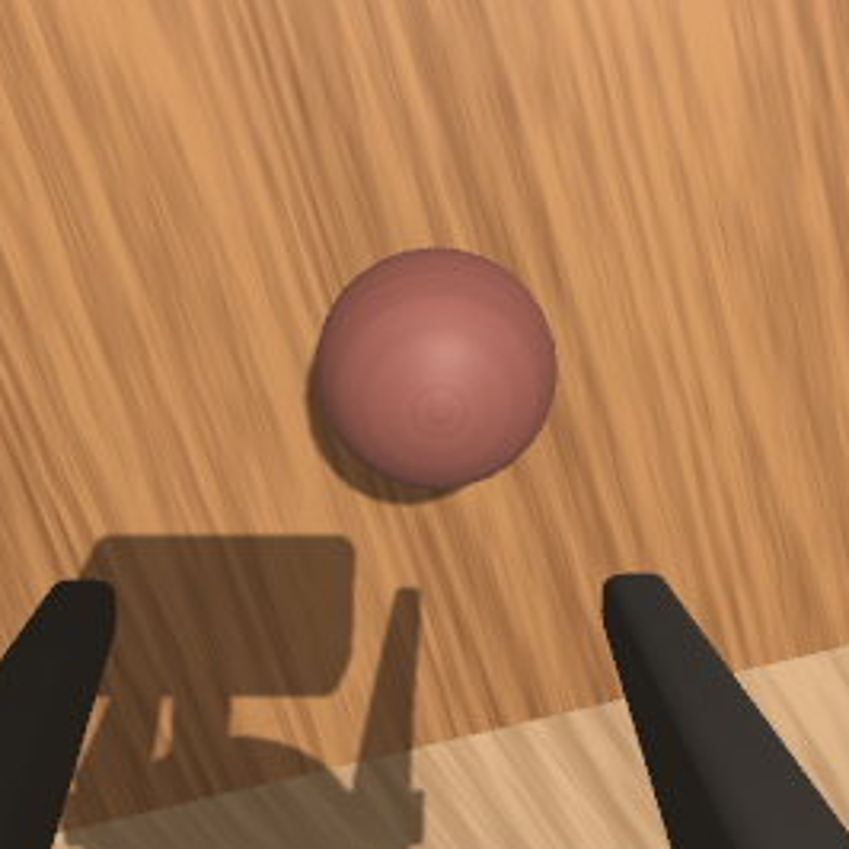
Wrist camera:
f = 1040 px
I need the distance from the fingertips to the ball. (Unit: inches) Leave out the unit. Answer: 4.0
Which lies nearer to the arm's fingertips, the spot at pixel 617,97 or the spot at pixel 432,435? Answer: spot at pixel 432,435
